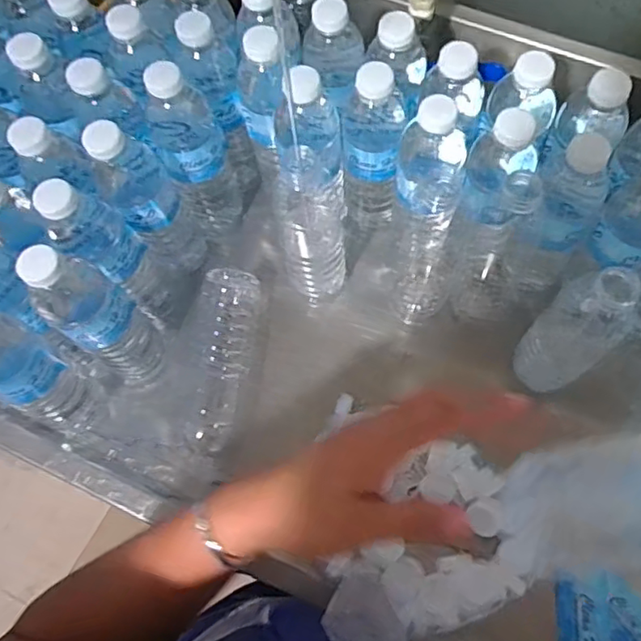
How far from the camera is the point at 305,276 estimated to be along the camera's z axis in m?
0.60

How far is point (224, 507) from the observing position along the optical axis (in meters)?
0.32

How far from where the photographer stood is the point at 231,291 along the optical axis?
0.61 metres

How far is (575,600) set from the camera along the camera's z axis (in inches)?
19.64

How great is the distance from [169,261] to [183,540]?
354mm

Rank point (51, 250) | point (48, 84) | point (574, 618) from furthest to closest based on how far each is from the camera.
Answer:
point (48, 84)
point (574, 618)
point (51, 250)

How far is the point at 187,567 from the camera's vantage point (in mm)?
325

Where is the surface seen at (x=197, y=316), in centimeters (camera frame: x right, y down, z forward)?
(-12.7, -0.4, 60.9)

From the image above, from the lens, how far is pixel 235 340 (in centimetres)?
60.8

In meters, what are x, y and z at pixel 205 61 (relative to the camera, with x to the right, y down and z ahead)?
(-0.107, -0.243, 0.553)

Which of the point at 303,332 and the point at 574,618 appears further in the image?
the point at 303,332

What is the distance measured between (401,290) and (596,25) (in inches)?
15.46

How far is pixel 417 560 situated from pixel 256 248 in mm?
396

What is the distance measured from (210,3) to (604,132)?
38.5 centimetres

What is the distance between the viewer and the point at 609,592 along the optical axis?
1.633 ft

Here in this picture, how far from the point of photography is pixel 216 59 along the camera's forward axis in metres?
0.56

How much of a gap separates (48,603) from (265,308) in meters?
0.34

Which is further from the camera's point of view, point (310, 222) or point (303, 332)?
point (303, 332)

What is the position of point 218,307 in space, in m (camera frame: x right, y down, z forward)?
(-0.105, -0.014, 0.604)

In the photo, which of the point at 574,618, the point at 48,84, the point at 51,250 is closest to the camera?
the point at 51,250

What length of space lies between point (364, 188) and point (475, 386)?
255 millimetres

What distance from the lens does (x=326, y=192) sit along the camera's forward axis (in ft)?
1.81

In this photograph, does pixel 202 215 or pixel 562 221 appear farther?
pixel 202 215
